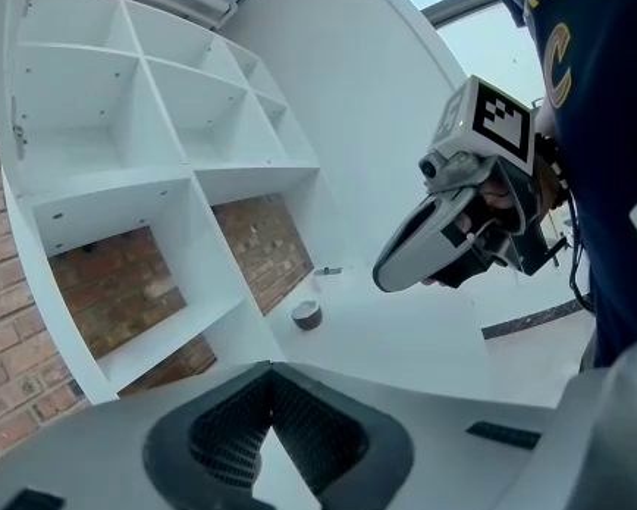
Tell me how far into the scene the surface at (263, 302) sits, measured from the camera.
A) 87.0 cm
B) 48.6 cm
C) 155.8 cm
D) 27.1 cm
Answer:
A
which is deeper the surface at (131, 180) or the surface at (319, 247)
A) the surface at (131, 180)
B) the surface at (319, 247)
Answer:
B
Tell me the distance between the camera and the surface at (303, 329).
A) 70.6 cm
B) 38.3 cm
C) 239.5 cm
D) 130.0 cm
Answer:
A
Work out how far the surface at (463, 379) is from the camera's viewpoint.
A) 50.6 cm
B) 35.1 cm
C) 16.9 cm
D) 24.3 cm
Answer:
B
